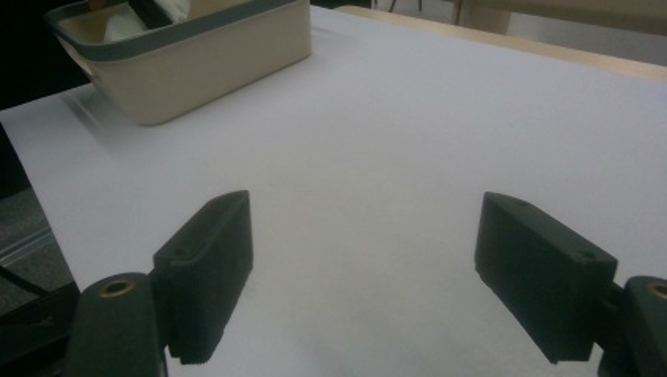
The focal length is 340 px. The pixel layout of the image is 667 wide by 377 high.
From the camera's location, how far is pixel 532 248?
0.254 ft

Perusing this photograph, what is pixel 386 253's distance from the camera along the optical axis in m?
0.215

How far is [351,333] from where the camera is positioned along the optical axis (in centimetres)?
18.1

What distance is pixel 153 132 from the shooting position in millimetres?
335

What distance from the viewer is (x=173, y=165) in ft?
0.967

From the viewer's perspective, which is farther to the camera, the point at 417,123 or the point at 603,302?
the point at 417,123

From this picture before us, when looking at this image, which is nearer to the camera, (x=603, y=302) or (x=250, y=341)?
(x=603, y=302)

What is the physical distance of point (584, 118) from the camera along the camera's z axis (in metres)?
0.302

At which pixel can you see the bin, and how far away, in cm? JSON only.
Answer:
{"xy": [205, 47], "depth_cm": 33.5}

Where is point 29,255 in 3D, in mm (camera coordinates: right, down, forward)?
(-960, 209, 1073)

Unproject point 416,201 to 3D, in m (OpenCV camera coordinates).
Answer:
(0.060, 0.009, 0.245)

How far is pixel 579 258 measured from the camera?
6.6cm

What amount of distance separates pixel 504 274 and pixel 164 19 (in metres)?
0.410

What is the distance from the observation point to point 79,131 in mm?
348

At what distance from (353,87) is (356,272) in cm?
23.2

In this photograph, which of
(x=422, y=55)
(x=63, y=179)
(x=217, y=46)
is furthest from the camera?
(x=422, y=55)

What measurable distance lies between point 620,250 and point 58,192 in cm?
40.9

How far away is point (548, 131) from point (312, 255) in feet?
0.759
